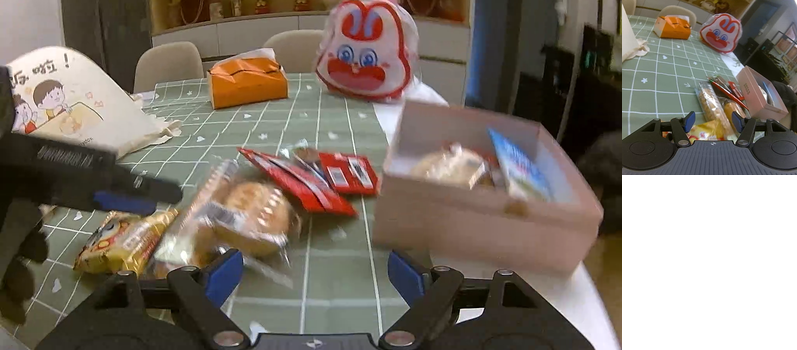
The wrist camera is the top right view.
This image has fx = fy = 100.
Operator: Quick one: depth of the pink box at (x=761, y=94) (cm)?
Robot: Its depth is about 27.5 centimeters.
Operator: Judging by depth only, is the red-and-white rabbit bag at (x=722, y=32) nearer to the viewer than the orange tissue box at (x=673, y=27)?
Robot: nope
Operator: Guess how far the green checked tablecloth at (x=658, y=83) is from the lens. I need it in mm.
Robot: The camera is 193 millimeters from the green checked tablecloth at (x=658, y=83).
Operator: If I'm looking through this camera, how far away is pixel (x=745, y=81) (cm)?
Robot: Approximately 35.7 centimeters.
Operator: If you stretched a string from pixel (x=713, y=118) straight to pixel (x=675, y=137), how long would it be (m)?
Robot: Roughly 0.113 meters.
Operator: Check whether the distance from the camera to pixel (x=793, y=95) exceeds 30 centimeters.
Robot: yep
